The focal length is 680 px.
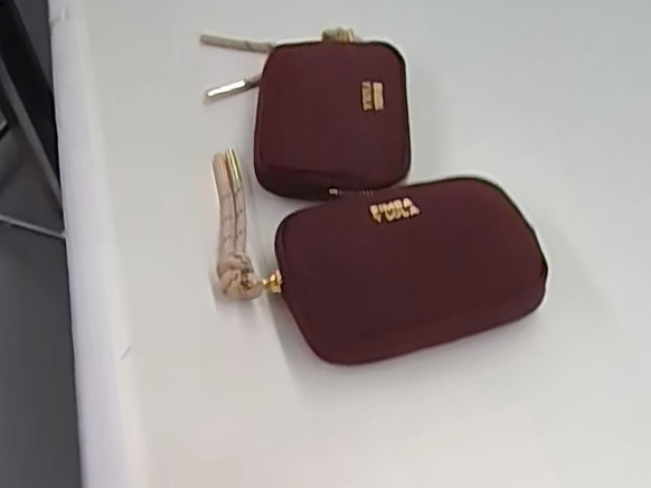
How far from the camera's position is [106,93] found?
0.48 m

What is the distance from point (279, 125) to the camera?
14.10 inches

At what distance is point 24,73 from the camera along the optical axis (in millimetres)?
1056

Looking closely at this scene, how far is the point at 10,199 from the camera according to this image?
1.43 meters

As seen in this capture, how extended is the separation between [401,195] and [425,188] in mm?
20

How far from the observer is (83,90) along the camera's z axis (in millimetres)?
484

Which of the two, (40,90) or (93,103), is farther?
(40,90)

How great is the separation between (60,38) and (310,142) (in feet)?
0.74

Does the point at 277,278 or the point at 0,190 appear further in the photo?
the point at 0,190

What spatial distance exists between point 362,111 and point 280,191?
6.1cm

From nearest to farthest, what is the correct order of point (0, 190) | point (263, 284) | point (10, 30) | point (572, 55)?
1. point (263, 284)
2. point (572, 55)
3. point (10, 30)
4. point (0, 190)

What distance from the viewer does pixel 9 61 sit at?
1.04 metres

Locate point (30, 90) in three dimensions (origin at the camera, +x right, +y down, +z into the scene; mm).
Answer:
(-472, -246, 1089)

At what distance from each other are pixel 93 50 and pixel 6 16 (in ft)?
1.96

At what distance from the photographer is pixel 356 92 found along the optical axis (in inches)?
14.08

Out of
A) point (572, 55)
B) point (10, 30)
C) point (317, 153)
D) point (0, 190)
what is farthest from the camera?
point (0, 190)

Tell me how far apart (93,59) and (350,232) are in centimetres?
26.4

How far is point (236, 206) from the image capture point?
34.5 cm

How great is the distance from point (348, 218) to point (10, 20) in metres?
0.85

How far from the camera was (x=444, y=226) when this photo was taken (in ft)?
1.03

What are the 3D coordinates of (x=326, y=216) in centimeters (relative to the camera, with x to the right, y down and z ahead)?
(0.0, -1.3, 32.1)

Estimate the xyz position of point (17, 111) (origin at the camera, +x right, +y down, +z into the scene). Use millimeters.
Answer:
(-470, -202, 1038)

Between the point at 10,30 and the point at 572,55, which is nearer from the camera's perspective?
the point at 572,55
